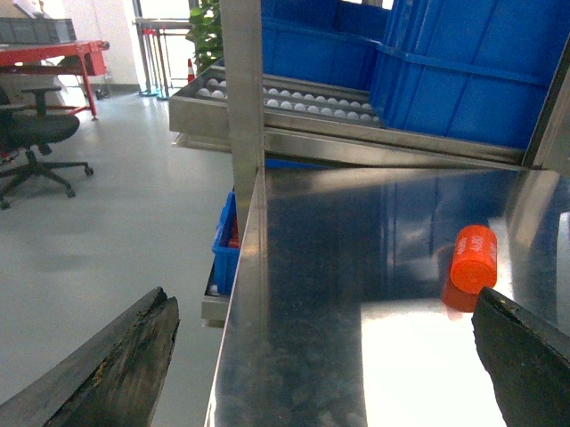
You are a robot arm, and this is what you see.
Q: Approach-axis distance from fingertips to the orange glossy cylindrical capacitor at pixel (474, 264), please.
A: ~23.9 cm
Q: can u tell if the orange glossy cylindrical capacitor at pixel (474, 264) is left or right of gripper
A: Right
